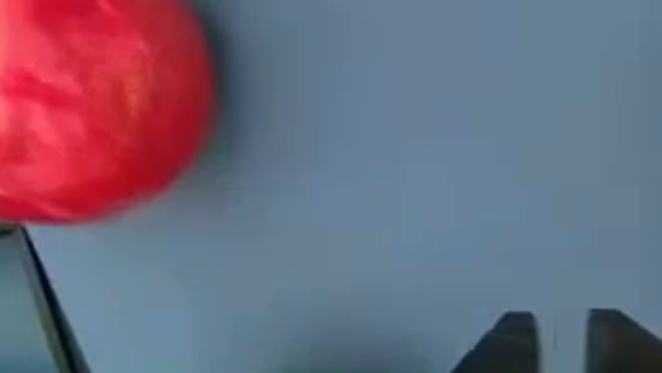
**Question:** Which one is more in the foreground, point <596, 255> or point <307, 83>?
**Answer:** Point <596, 255>.

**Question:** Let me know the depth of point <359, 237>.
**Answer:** 23.0 cm.

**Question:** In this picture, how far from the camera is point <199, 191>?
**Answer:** 26.1 cm.

